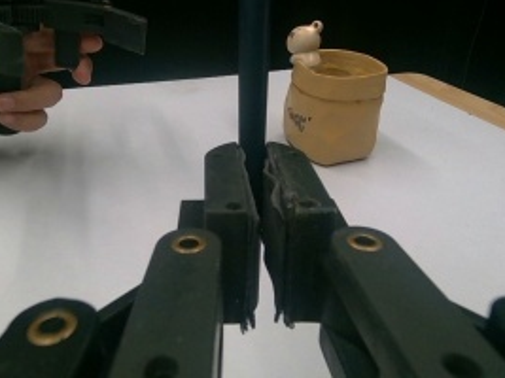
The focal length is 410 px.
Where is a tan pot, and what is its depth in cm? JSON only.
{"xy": [335, 93], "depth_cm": 30.6}
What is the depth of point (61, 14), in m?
0.286
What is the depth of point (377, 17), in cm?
109.9
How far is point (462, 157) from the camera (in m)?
0.351
